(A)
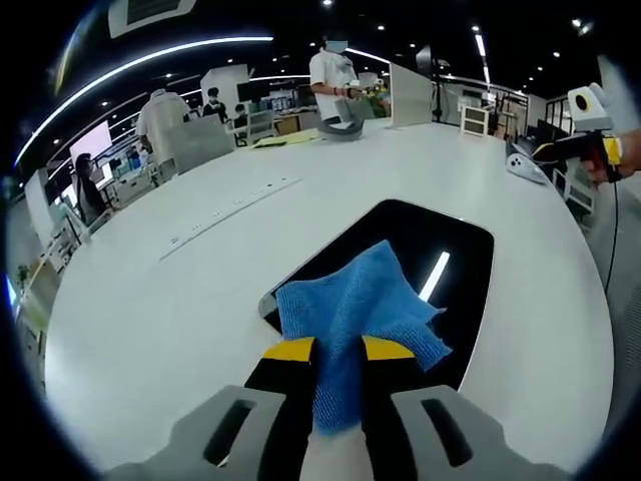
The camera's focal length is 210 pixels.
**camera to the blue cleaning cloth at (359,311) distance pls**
12.9 centimetres

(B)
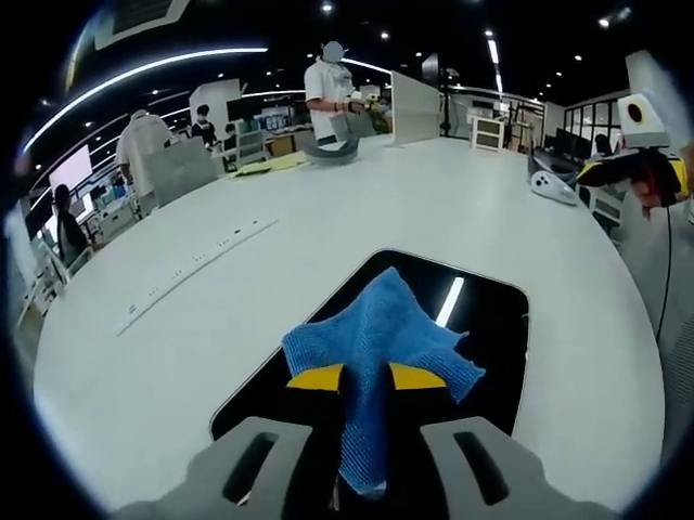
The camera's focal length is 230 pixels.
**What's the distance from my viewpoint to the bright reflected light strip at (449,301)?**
17.4 centimetres

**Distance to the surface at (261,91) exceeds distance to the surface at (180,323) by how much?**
433.5 centimetres

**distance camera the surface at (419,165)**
58.4 centimetres

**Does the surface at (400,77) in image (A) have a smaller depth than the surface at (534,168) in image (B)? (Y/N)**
N

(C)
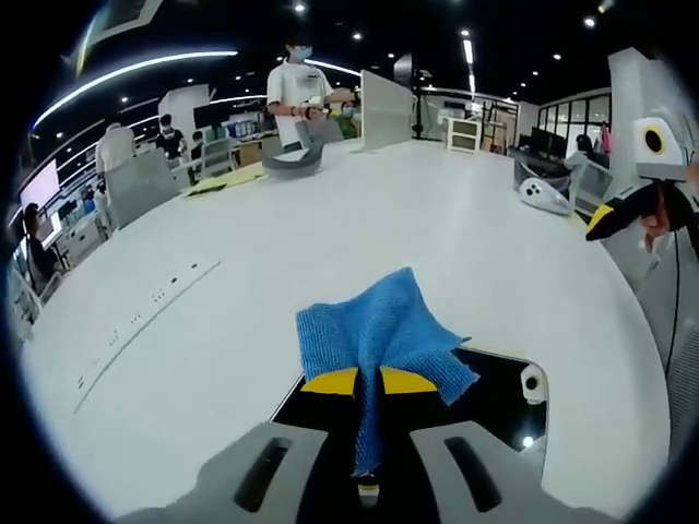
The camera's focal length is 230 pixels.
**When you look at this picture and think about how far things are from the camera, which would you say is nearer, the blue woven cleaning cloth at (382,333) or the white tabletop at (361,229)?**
The blue woven cleaning cloth

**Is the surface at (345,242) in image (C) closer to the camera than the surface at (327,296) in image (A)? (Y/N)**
N

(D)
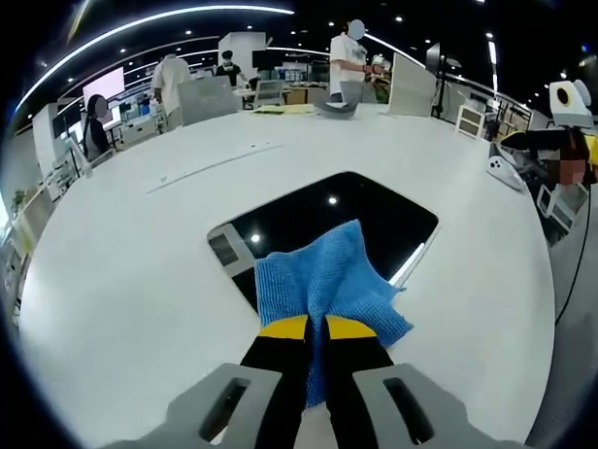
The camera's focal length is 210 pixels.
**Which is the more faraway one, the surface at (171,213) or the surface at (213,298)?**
The surface at (171,213)

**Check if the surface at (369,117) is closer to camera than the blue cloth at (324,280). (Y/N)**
N

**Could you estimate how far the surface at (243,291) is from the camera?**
14.9 centimetres

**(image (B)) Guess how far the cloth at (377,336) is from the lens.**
12.7 centimetres

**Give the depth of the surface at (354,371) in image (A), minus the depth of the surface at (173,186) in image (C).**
-88.6 centimetres

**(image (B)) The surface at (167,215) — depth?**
47.6 centimetres

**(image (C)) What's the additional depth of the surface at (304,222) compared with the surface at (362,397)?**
21.3 centimetres

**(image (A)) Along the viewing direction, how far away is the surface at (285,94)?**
490.6 centimetres

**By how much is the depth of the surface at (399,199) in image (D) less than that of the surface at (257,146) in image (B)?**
230.6 centimetres

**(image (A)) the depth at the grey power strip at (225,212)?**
31.1 centimetres

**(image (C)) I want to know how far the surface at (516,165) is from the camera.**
45.7 centimetres

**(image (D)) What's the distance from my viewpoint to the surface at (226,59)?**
292.6 centimetres

